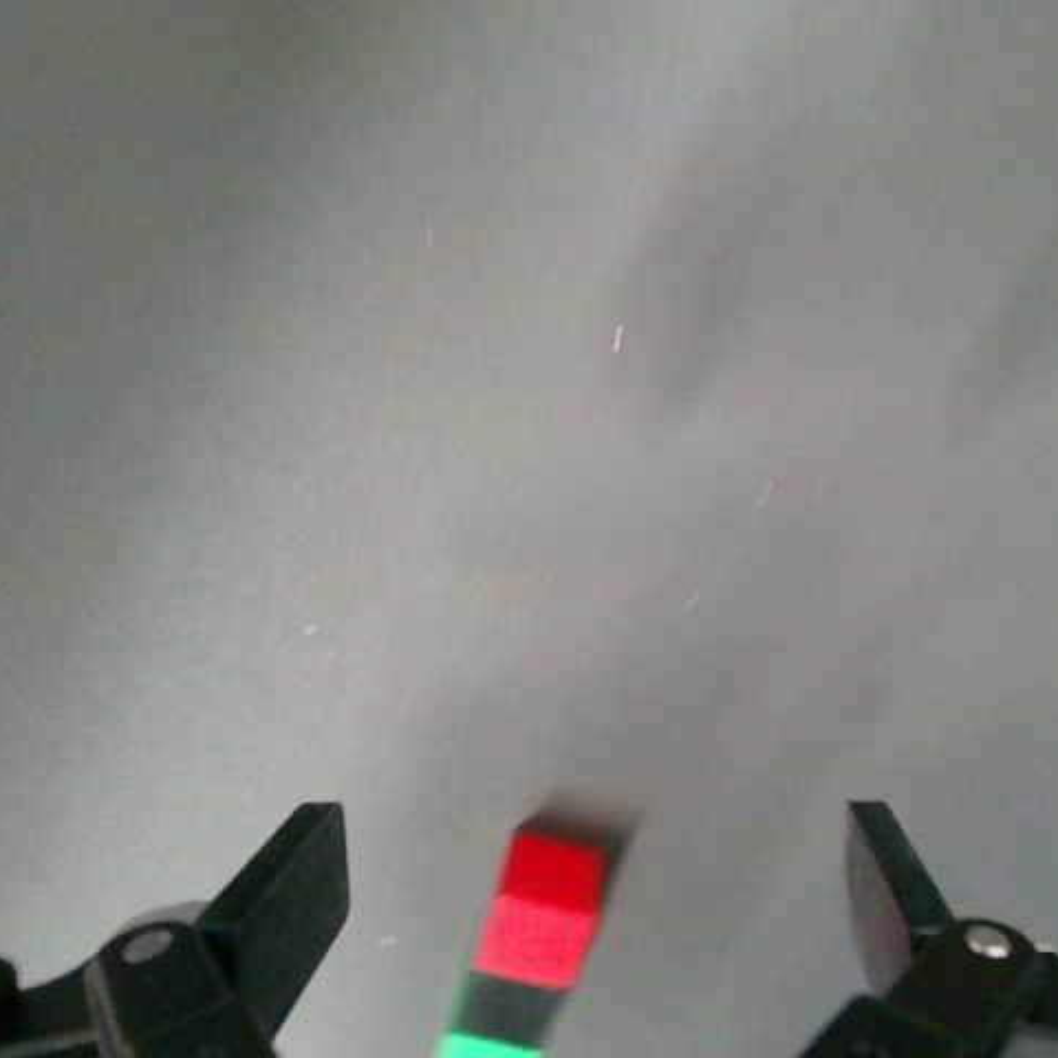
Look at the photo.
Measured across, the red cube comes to 3.7 cm.
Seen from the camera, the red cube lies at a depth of 29.1 cm.
